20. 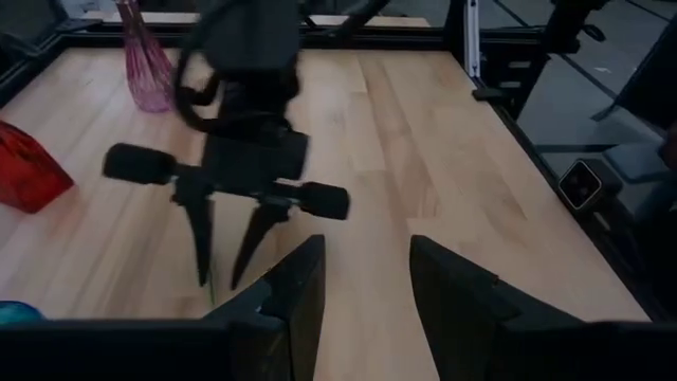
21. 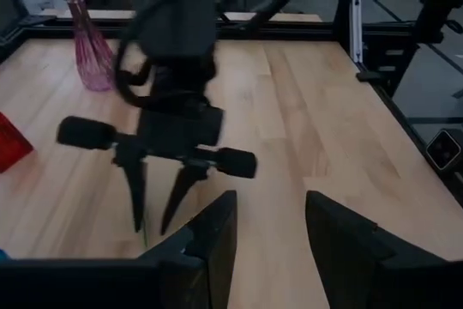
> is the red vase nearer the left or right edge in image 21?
left
